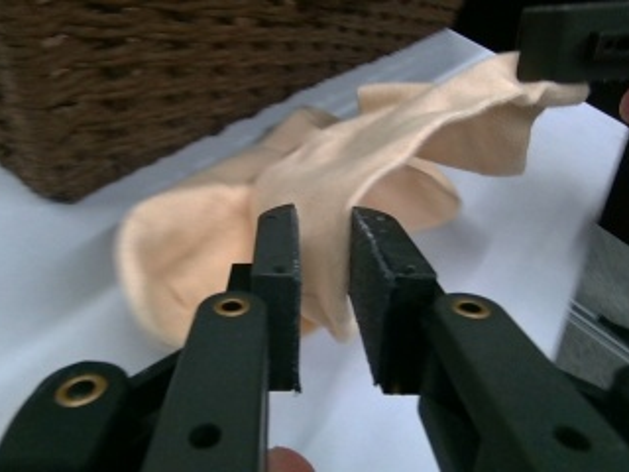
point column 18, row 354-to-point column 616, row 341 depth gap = 104.8 centimetres
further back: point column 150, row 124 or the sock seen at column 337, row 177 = point column 150, row 124
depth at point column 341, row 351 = 15.3 centimetres
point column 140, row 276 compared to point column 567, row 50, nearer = point column 140, row 276
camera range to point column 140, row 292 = 10.3 centimetres
